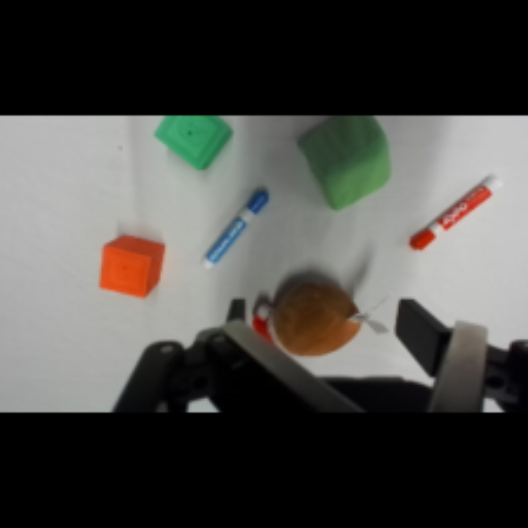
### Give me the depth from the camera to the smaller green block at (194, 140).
approximately 0.296 m

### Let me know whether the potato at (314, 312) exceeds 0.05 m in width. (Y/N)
Y

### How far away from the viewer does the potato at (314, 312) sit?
approximately 0.332 m

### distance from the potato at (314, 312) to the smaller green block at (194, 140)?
approximately 0.229 m

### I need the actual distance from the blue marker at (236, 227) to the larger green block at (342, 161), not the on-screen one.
approximately 0.145 m

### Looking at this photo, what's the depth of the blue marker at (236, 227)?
approximately 0.355 m

